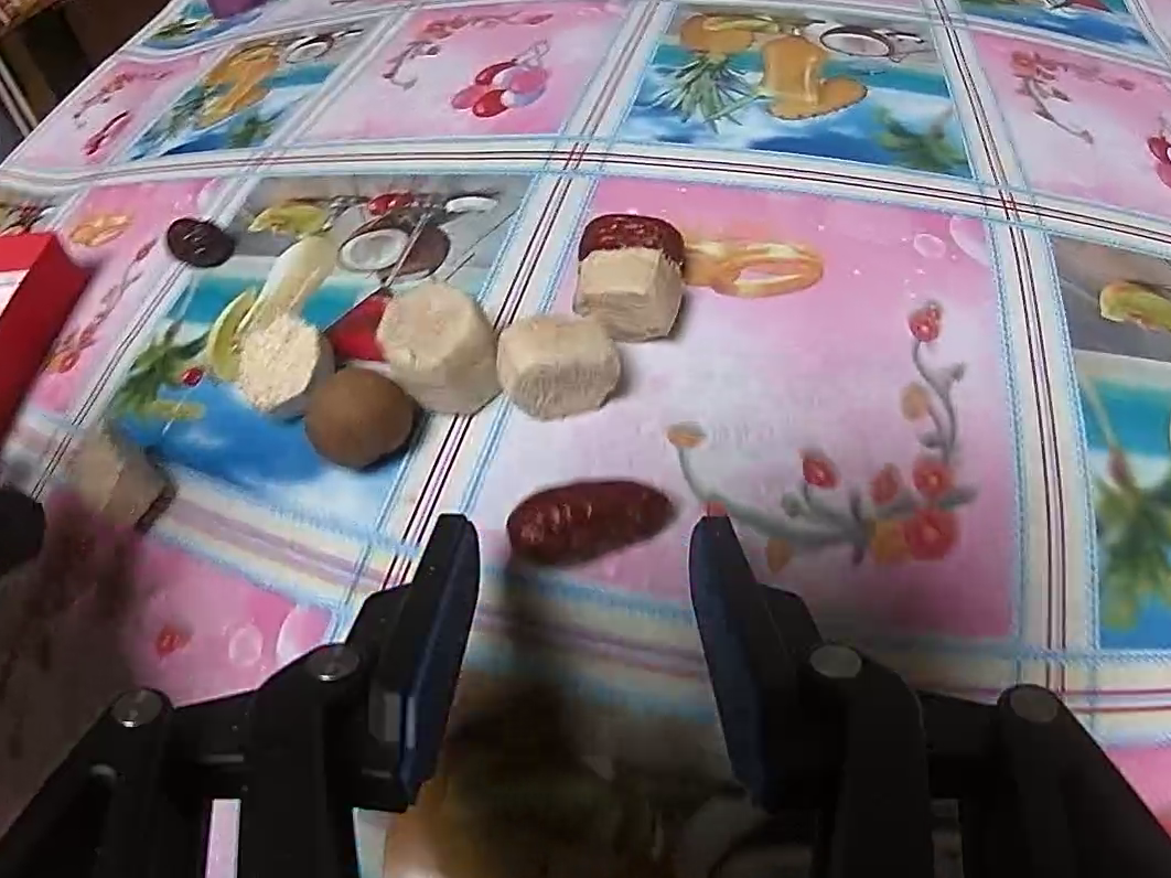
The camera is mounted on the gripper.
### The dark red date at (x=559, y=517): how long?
3.5 cm

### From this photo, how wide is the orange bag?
not in this picture

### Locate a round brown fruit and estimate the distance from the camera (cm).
(x=361, y=424), 14.9 cm

